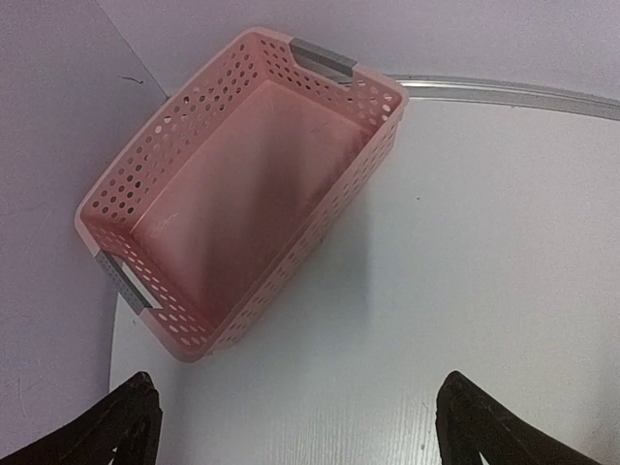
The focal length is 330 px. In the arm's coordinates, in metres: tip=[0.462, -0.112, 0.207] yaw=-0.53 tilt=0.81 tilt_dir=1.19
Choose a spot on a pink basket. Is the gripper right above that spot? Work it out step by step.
Pink basket: pixel (225, 191)
Where the gripper would land: (334, 362)
Offset right in the picture ~ -0.115 m
Offset up in the picture ~ 0.178 m
Picture right, in the arm's axes = (cos(yaw), sin(yaw)) = (cos(-0.53), sin(-0.53)) = (0.863, -0.506)
Picture up, in the arm's axes = (-sin(yaw), cos(yaw)) = (0.506, 0.863)
Move = offset right * picture right + offset up * picture up = -0.115 * (0.863, -0.506) + 0.178 * (0.506, 0.863) = (-0.009, 0.212) m
New position = tip + move = (0.462, -0.112) + (-0.009, 0.212) = (0.453, 0.100) m
Length of the move = sqrt((-0.009)**2 + 0.212**2) = 0.212 m
Lined up (within 0.02 m)? 0.212 >= 0.02, so no
